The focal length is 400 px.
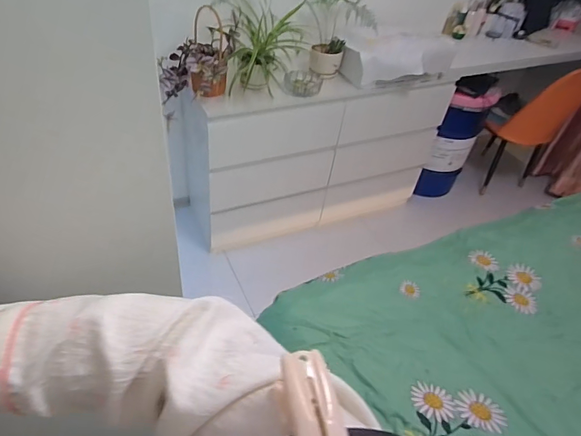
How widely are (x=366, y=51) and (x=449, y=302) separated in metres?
0.961

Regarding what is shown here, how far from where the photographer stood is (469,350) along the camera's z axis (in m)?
1.073

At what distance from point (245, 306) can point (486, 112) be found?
4.654 feet

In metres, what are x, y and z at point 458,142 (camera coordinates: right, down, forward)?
(0.826, -0.376, 2.075)

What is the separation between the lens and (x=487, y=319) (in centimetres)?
113.1

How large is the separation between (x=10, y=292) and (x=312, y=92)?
138.4cm

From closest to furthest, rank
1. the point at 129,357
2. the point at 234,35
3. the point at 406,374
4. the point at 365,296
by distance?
the point at 129,357, the point at 406,374, the point at 365,296, the point at 234,35

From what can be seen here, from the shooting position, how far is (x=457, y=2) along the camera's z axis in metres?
1.944

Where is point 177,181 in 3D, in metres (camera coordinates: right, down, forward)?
(-0.549, -0.179, 1.904)

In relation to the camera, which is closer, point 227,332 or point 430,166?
point 227,332

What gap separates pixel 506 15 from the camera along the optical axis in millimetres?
2017

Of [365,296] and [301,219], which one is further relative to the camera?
[301,219]

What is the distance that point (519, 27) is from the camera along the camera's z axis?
6.561 feet

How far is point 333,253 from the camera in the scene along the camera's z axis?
185.3 centimetres

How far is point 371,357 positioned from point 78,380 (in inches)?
33.67

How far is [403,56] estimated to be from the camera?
159.5 cm

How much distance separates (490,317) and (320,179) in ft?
3.120

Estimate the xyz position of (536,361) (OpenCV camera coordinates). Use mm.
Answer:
(599, 352, 1039)

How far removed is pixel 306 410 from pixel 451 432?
891 mm

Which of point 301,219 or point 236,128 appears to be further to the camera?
point 301,219

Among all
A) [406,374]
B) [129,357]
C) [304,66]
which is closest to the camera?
[129,357]

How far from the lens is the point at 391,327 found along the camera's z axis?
3.599 ft

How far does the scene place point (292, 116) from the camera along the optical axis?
1.568 meters
